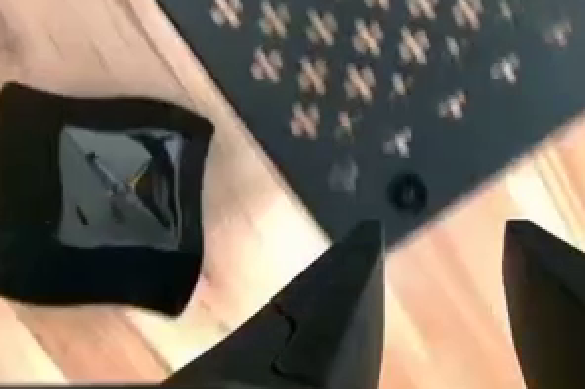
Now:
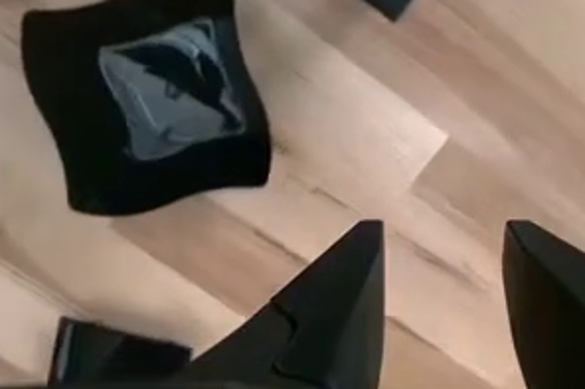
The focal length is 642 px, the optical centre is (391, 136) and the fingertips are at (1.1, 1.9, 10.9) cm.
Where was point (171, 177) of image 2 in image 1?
[86, 272]
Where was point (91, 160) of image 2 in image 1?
[14, 232]
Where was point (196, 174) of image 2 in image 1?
[113, 278]
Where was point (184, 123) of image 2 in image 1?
[120, 222]
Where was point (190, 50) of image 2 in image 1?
[154, 155]
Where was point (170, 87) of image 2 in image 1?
[120, 184]
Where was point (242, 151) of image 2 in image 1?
[167, 269]
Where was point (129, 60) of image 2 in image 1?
[89, 146]
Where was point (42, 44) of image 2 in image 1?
[12, 109]
